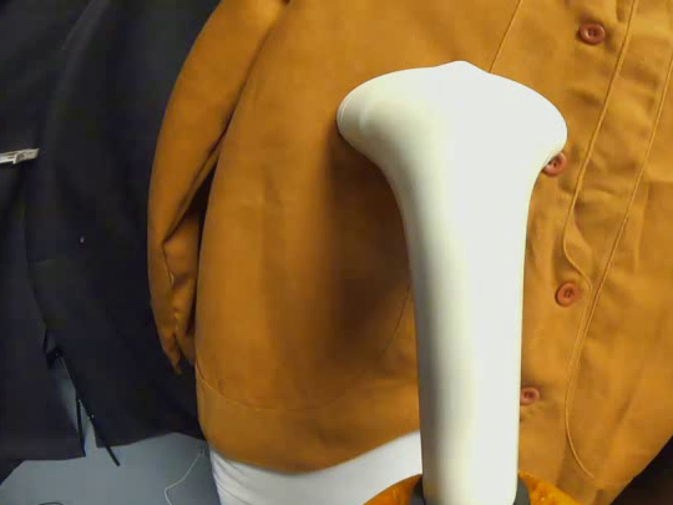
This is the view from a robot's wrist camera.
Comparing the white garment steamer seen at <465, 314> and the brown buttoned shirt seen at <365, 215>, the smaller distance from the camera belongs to the white garment steamer.
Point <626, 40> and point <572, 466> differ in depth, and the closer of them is point <626, 40>.
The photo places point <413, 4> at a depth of 19 cm.
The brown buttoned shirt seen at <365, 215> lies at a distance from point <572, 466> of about 23 cm.
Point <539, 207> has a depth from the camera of 20 cm.
